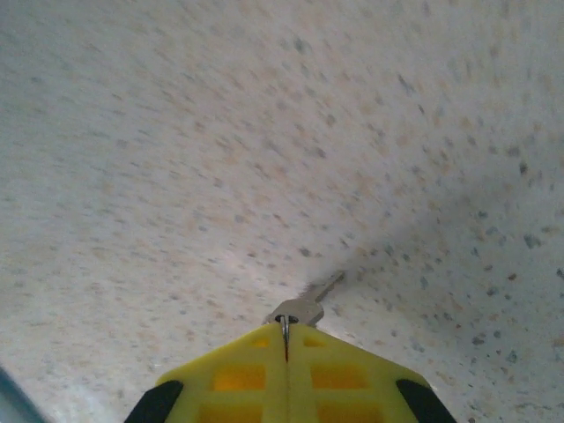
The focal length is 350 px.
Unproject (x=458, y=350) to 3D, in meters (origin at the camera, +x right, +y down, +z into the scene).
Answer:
(0.057, 0.044, 0.110)

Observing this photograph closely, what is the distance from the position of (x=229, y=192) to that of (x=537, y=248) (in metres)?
0.106

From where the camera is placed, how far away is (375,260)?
0.389 feet

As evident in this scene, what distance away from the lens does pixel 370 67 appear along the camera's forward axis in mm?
113

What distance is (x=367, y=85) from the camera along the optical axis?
0.114 m

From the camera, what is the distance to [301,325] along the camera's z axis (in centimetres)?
8.8

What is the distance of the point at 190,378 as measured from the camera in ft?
0.211

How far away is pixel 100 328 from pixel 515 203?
0.199m

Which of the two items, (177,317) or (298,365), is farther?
(177,317)

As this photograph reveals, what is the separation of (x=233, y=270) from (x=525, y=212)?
4.12 inches

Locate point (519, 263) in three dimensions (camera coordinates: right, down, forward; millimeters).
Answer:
(70, 14, 101)

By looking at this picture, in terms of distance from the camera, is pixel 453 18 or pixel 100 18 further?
pixel 100 18

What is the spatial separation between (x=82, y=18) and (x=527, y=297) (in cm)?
21.9

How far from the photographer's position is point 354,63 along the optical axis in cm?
11.4

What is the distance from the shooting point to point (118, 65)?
6.29 inches

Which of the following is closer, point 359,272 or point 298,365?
point 298,365

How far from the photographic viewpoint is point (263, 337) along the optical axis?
8.2 centimetres

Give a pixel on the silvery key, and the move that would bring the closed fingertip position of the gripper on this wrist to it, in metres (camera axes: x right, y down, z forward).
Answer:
(308, 305), offset (0.007, -0.006, 0.016)
